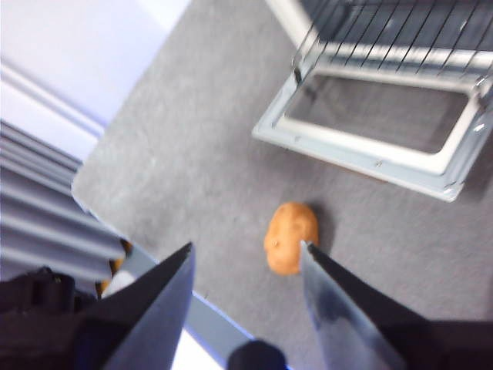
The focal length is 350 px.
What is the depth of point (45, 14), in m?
1.241
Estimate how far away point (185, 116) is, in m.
0.726
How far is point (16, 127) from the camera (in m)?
1.393
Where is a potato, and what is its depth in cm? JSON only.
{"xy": [292, 238], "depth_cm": 40.6}
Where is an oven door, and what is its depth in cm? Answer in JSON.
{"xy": [377, 124], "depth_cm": 47.2}
